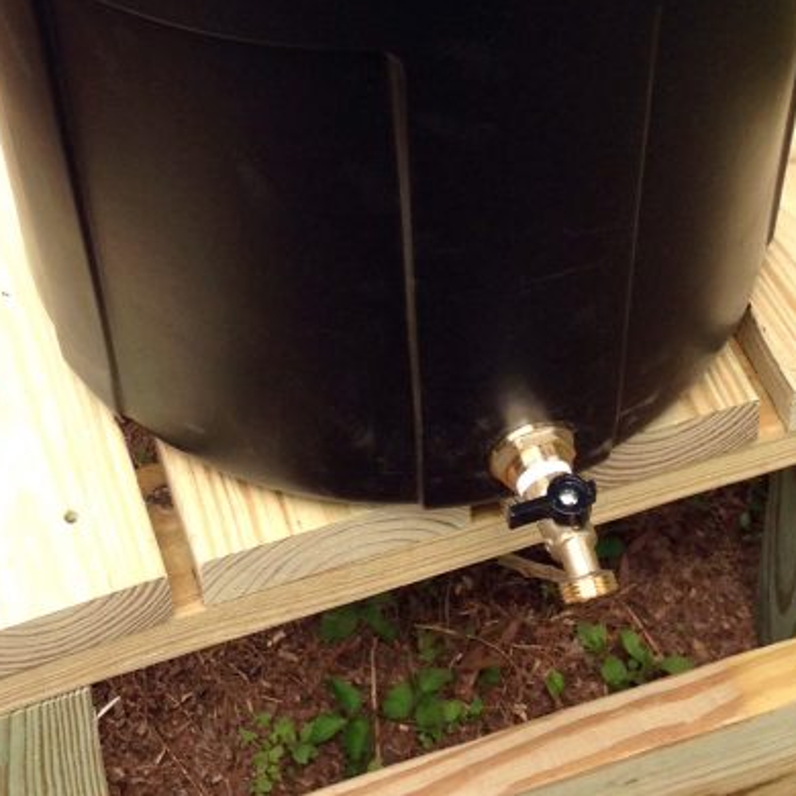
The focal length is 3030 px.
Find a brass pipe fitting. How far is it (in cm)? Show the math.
Position in the image: (554, 505)
Edge pixels: (519, 425), (592, 597)
Span in pixels = sqrt((592 - 519)^2 + (597 - 425)^2) = 187 px
Physical span: about 9.9 cm
Distance from the camera = focal length * physical span / span in pixels = 3030 * 9.9 / 187 = 160.4 cm
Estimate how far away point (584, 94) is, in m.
1.454
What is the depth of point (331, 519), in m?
1.636
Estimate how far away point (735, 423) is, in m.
1.697
